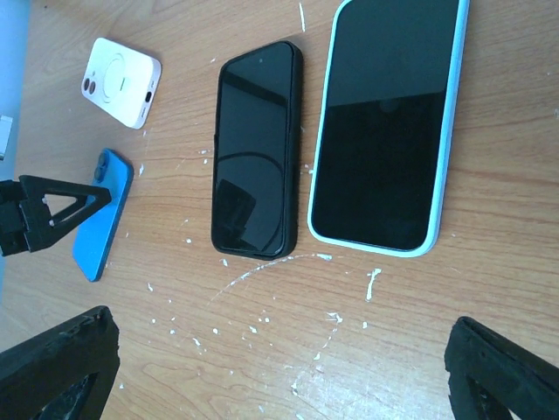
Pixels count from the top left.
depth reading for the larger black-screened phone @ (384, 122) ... 7.4 inches
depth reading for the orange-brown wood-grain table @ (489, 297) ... 6.4 inches
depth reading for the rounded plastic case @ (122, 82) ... 14.5 inches
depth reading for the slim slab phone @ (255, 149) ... 9.6 inches
